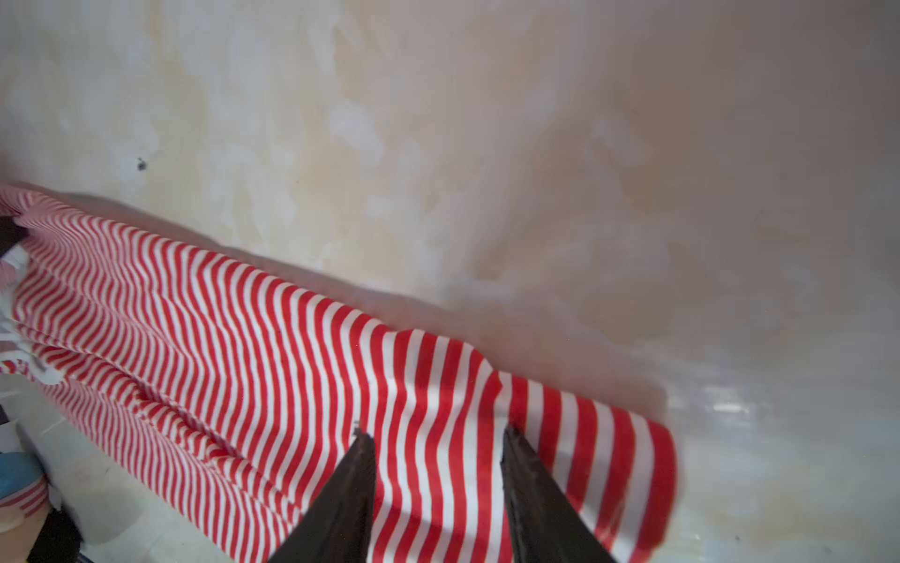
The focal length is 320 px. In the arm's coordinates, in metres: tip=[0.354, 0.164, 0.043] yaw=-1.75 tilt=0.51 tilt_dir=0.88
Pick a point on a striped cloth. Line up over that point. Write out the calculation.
Striped cloth: at (229, 374)
Going straight down, the gripper lands at: (457, 411)
Gap right in the image ≈ -0.128 m
Gap up in the image ≈ -0.018 m (measured parallel to the ground, though from here the point appears above the landing spot)
Image right, in the arm's axes = (cos(yaw), sin(yaw)) = (cos(-1.75), sin(-1.75)) = (-0.178, -0.984)
Image up, in the arm's axes = (-sin(yaw), cos(yaw)) = (0.984, -0.178)
Move = gap right * image right + gap up * image up = -0.128 * (-0.178, -0.984) + (-0.018) * (0.984, -0.178) = (0.005, 0.129) m
Target = tip + move = (0.354, 0.164) + (0.005, 0.129) = (0.359, 0.293) m
Distance to move = sqrt(0.005^2 + 0.129^2) = 0.129 m
Already lined up (within 0.02 m)? 0.129 >= 0.02, so no
